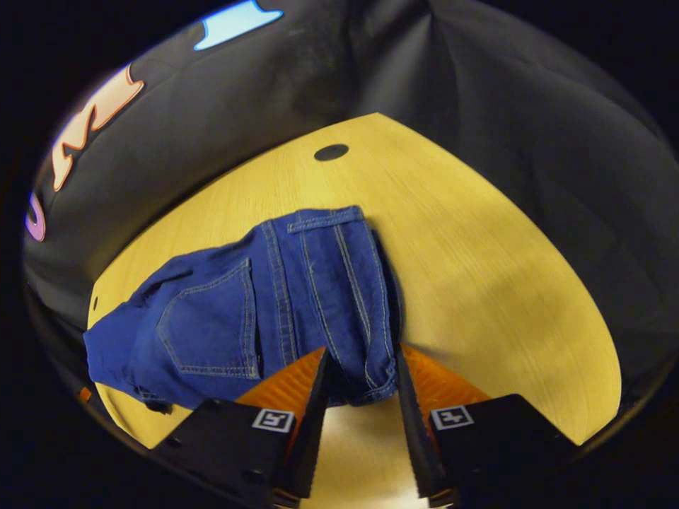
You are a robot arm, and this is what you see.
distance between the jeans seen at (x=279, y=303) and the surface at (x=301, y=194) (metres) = 0.167
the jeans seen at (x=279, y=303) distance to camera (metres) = 0.167
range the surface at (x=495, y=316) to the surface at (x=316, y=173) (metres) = 0.283
